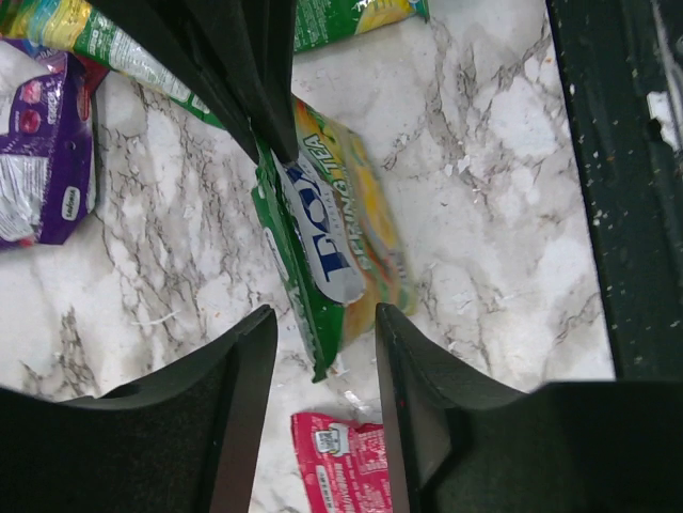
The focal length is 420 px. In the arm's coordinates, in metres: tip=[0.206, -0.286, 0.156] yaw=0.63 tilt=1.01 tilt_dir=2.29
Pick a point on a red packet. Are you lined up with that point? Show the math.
Red packet: pixel (339, 454)
Going straight down, the gripper lands at: (328, 314)
Error right in the image ≈ -0.016 m (measured in the arm's xy plane; from this camera angle, the point appears right of the landing spot)
Error up in the image ≈ -0.090 m
Image right, in the arm's axes = (cos(yaw), sin(yaw)) = (cos(0.63), sin(0.63)) = (0.808, 0.589)
Image up, in the arm's axes = (-sin(yaw), cos(yaw)) = (-0.589, 0.808)
Move = error right · image right + error up · image up = -0.016 · (0.808, 0.589) + (-0.090) · (-0.589, 0.808) = (0.040, -0.082) m
New position = tip + move = (0.206, -0.286) + (0.040, -0.082) = (0.246, -0.368) m
Length of the move = √(0.040² + (-0.082)²) = 0.091 m
Lined up (within 0.02 m)? 0.091 ≥ 0.02, so no
